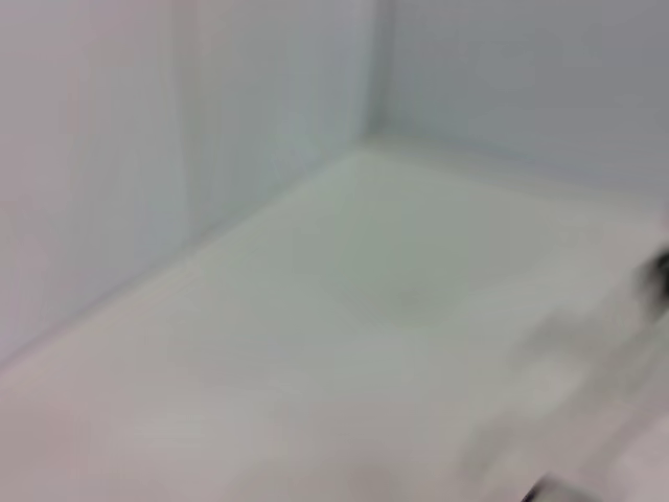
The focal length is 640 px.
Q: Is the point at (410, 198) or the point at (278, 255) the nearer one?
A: Looks like the point at (278, 255).
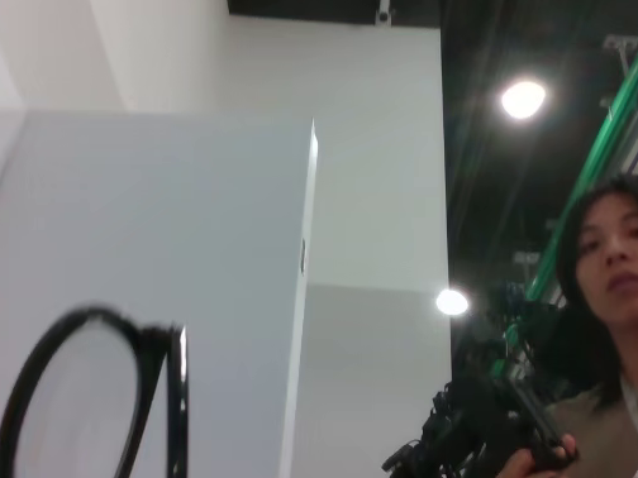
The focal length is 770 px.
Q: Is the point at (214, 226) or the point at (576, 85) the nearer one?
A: Looks like the point at (214, 226).
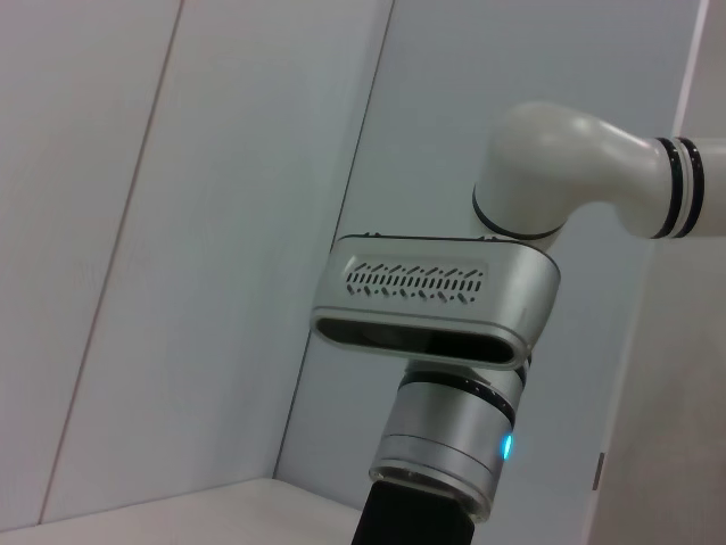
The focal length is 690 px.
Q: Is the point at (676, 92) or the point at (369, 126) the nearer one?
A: Looks like the point at (676, 92).
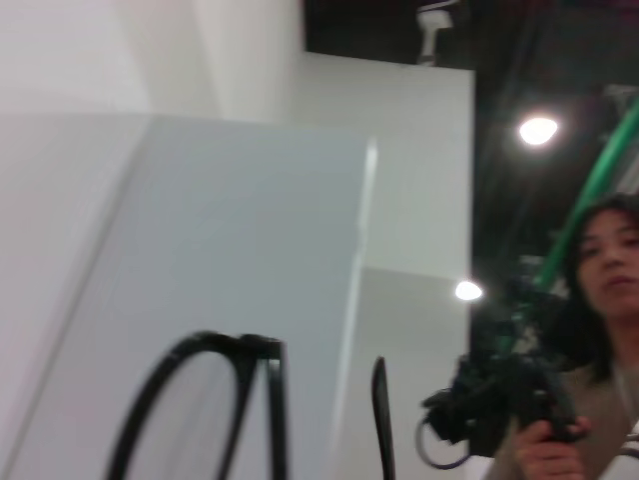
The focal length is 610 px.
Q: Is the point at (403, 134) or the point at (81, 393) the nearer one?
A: Looks like the point at (81, 393).
